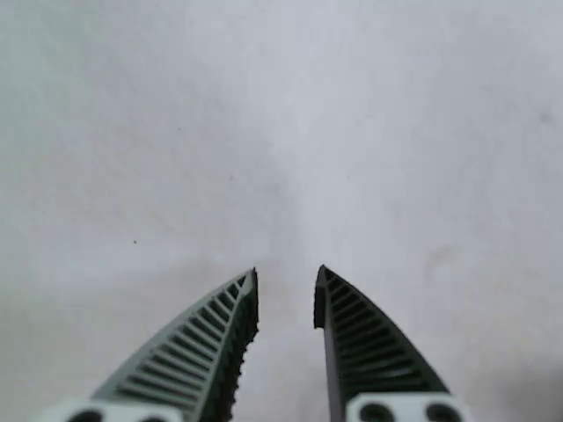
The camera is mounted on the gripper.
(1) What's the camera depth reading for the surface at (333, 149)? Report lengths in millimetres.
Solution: 132
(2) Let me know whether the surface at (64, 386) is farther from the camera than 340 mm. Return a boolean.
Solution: False
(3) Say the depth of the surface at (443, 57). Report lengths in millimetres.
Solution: 130
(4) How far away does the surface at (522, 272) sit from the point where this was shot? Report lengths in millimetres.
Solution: 142
